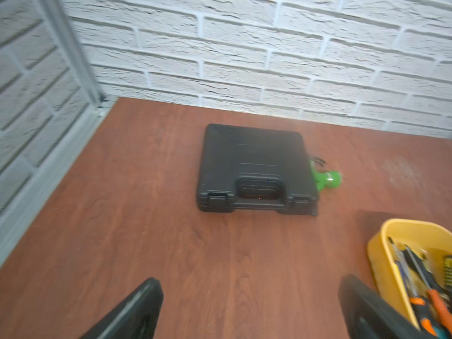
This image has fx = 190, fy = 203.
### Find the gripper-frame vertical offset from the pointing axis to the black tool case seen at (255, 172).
3 in down

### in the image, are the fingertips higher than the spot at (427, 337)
yes

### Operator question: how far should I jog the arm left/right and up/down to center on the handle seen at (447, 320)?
12 in right, 9 in down

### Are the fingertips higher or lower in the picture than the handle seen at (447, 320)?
higher

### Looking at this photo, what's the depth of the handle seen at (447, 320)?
~12 in

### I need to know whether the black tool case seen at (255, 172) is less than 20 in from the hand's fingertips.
yes

